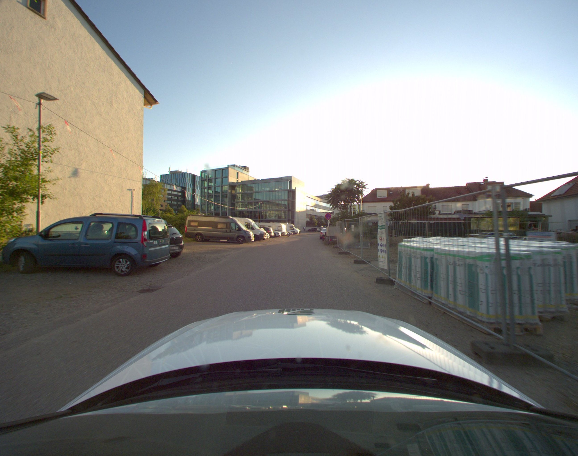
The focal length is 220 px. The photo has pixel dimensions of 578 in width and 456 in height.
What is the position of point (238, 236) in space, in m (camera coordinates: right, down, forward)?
(-5.12, 0.89, 20.47)

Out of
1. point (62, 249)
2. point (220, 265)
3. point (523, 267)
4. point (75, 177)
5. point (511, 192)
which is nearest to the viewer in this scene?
point (523, 267)

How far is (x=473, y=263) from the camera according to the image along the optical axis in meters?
3.29

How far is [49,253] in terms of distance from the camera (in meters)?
6.30

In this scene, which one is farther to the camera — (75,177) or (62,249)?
(75,177)

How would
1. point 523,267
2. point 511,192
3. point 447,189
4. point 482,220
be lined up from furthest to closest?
point 447,189 > point 511,192 > point 482,220 > point 523,267

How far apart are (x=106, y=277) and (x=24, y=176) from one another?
602cm

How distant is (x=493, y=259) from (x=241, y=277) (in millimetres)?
5807

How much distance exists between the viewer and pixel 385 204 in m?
37.1

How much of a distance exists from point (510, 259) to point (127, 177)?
16931 mm

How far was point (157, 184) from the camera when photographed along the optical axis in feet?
95.0

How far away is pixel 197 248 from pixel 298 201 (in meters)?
64.4

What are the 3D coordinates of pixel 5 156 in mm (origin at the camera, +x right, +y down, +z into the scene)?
(-9937, -2398, 7484)

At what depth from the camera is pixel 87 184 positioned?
11194 millimetres

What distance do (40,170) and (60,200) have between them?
4.67 feet

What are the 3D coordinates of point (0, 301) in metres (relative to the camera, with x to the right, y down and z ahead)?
(-5.67, 1.42, 4.19)

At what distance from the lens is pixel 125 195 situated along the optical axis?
42.7ft

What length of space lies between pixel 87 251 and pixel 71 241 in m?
0.53

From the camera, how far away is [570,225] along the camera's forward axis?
27887 millimetres

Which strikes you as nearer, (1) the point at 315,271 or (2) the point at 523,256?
(2) the point at 523,256

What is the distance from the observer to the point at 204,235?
66.5ft

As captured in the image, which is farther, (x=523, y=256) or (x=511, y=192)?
(x=511, y=192)

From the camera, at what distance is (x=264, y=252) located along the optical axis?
13.1 metres
